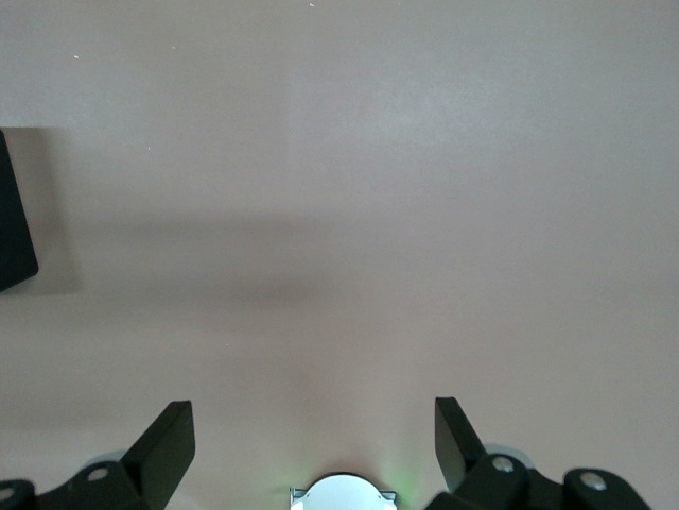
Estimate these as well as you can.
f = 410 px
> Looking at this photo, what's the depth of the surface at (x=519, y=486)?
97 millimeters.
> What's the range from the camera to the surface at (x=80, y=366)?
688 millimeters.
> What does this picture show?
It shows a mostly bare, pale surface with a dark object at the left edge, two dark gripper fingers at the bottom corners and a white rounded object between them.
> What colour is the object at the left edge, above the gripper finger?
Black
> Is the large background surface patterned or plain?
It is plain, with soft shadows and a few tiny bright specks.
